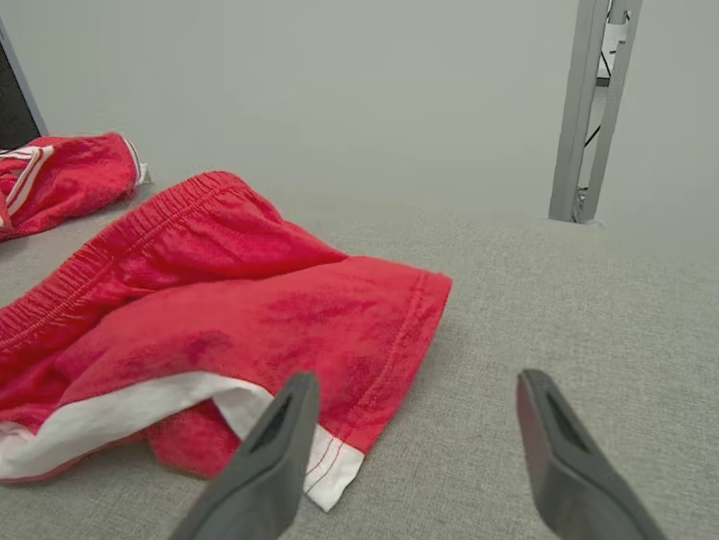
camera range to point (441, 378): 25 centimetres
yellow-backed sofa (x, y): not in frame
